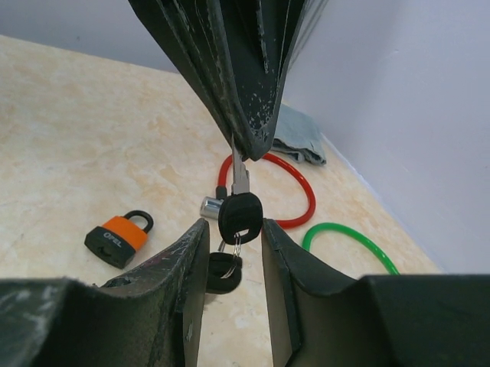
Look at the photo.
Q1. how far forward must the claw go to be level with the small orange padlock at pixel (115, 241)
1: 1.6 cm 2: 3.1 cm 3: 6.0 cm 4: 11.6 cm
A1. 3

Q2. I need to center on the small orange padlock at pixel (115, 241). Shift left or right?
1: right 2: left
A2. 2

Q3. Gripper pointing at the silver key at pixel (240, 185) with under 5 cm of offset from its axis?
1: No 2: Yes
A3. 2

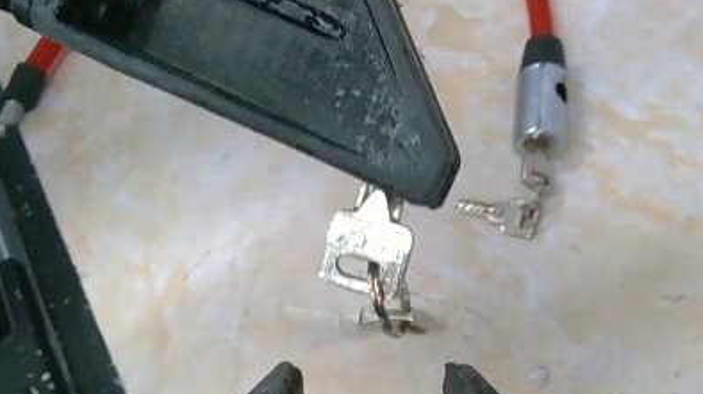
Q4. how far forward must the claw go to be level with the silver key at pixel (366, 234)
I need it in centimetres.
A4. 2.0 cm.

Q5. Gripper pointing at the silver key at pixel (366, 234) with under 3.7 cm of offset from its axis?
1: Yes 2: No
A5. 1

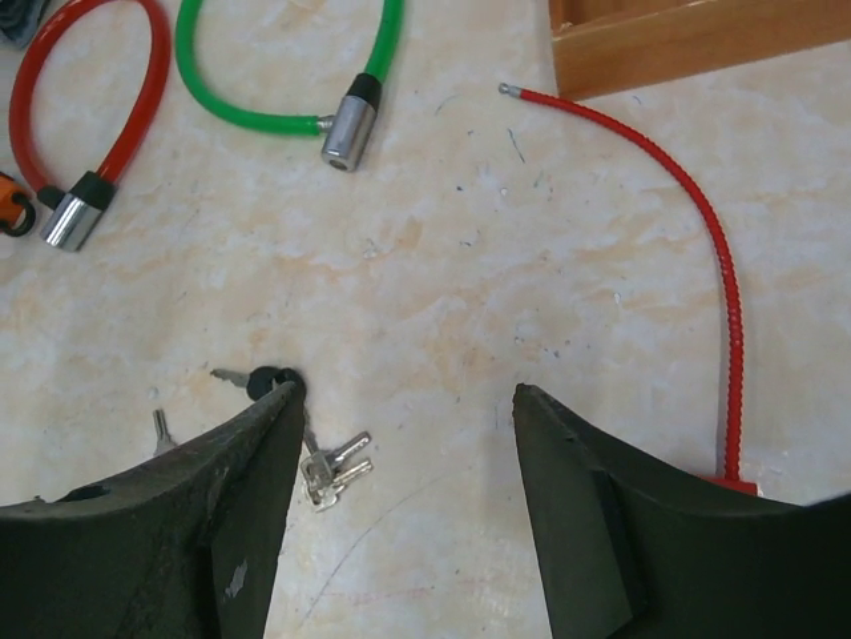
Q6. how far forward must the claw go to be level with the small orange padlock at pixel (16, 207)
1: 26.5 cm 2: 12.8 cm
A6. 1

